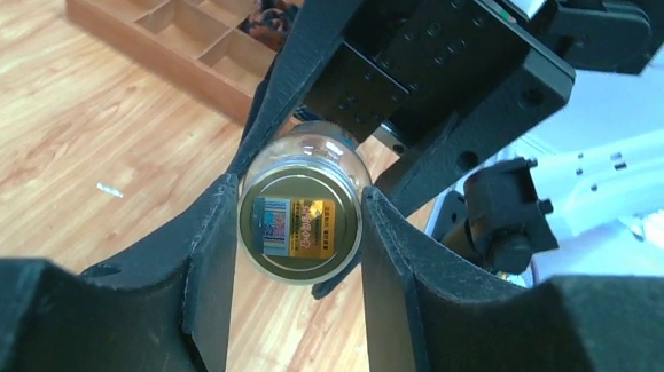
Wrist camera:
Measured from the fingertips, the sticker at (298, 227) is 0.6 inches away.
